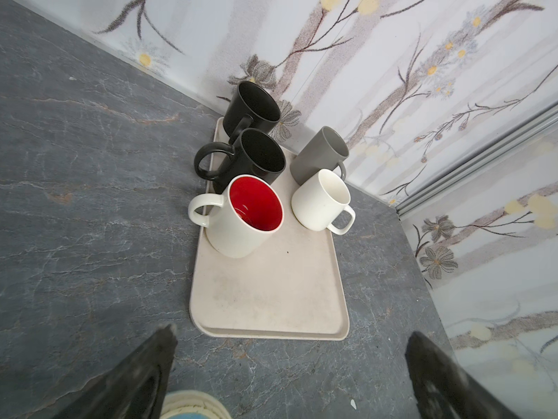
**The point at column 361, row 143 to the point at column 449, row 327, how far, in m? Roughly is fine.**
0.57 metres.

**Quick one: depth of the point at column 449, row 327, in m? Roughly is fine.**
0.68 metres.

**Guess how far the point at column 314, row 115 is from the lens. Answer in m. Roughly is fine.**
0.57 metres.

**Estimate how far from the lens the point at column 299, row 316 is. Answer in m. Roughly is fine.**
0.36 metres.

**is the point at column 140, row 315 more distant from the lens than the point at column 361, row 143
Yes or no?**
No.

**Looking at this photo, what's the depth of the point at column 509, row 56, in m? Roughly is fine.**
0.50 metres.

